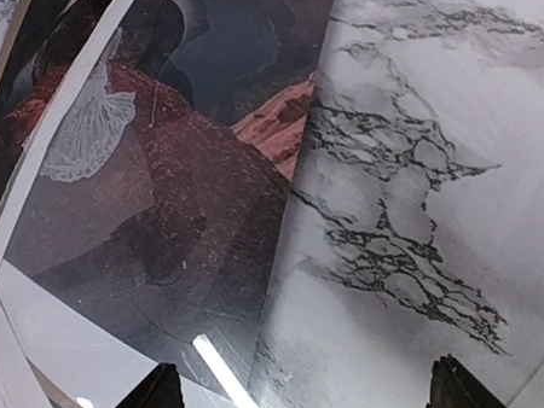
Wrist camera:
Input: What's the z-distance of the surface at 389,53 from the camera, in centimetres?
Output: The distance between the lens and the surface at 389,53 is 13.9 centimetres.
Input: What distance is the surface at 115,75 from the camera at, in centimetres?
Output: The distance between the lens and the surface at 115,75 is 21.0 centimetres.
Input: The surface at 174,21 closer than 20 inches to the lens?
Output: Yes.
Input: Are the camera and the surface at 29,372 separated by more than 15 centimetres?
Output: Yes.
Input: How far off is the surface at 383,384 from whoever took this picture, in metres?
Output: Along the camera's viewing axis, the surface at 383,384 is 0.123 metres out.
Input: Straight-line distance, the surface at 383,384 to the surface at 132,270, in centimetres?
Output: Measured in 3D, the distance from the surface at 383,384 to the surface at 132,270 is 11.7 centimetres.
